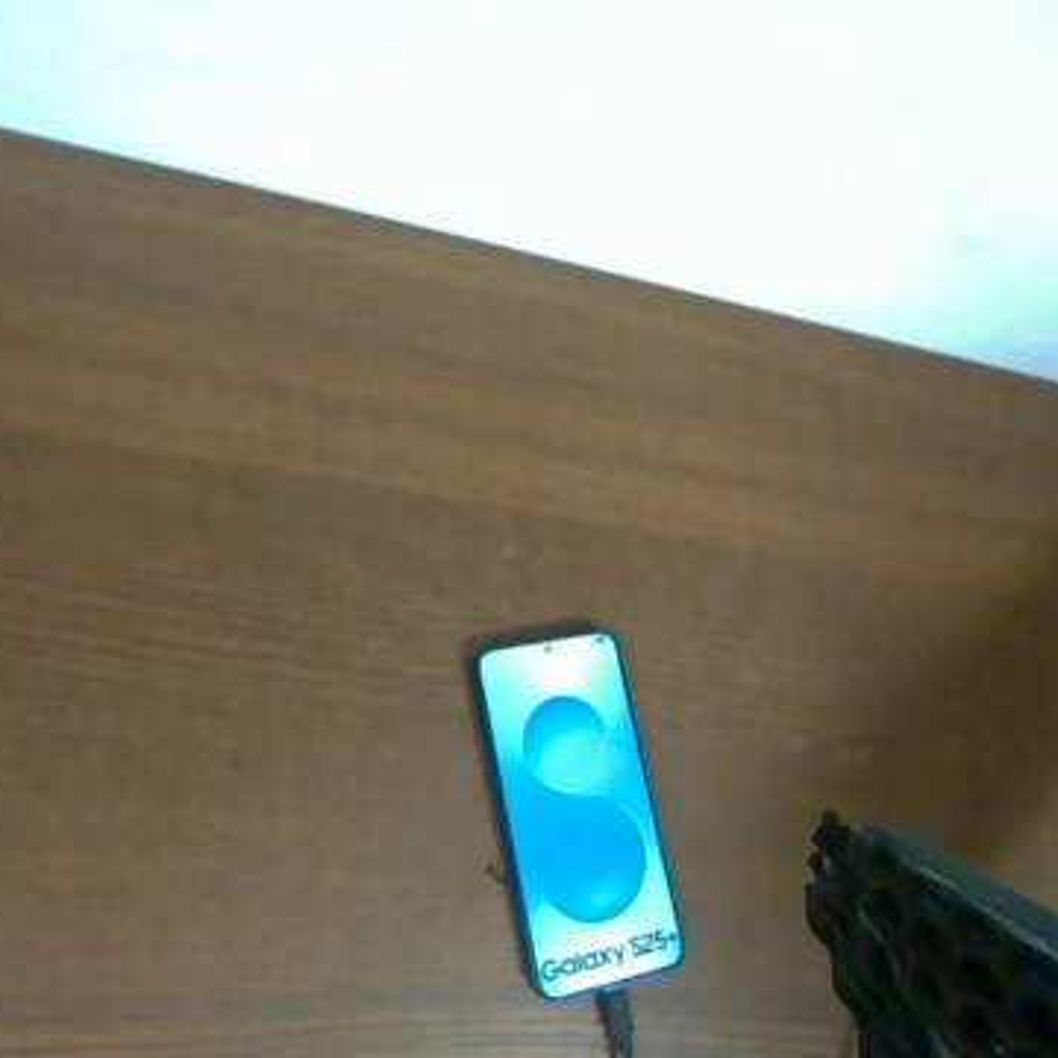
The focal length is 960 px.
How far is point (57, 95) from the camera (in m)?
0.44
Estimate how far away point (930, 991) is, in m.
0.08
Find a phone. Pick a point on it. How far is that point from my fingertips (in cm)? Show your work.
Where the fingertips would meet: pixel (395, 868), depth ≈ 9.5 cm
Phone: pixel (595, 897), depth ≈ 43.6 cm
Forward = object depth − fingertip depth = 43.6 − 9.5 = 34.1 cm
Right of the fingertips ≈ 8.8 cm
Down from the fingertips ≈ 13.5 cm
Straight-line distance = √(forward² + right² + down²) = √(34.1² + 8.8² + 13.5²) = 37.7 cm
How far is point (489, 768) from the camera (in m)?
0.45
